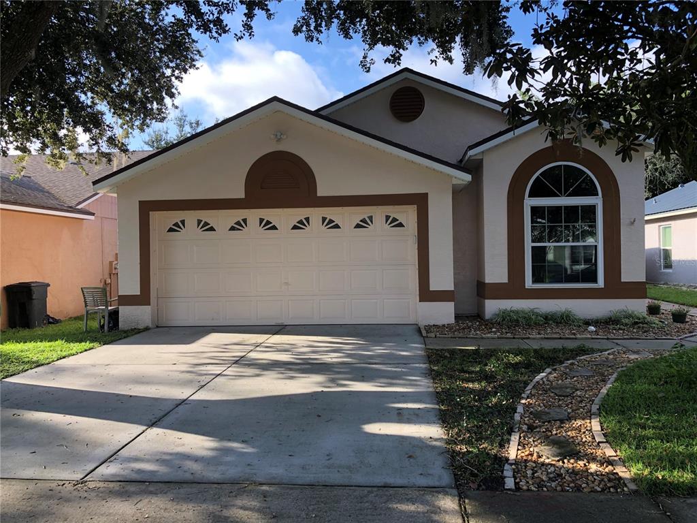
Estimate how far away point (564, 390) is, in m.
5.699
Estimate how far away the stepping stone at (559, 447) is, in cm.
410.2
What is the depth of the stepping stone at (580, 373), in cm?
641.4
